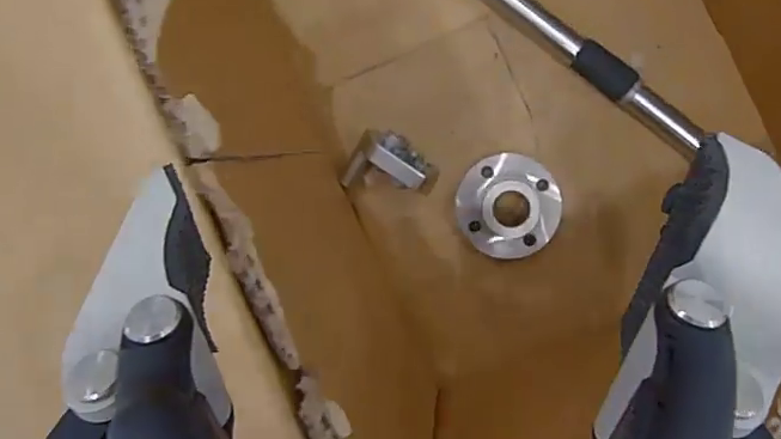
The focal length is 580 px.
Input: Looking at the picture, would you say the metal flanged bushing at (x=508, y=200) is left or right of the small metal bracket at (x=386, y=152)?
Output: right
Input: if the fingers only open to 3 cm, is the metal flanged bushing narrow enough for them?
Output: no
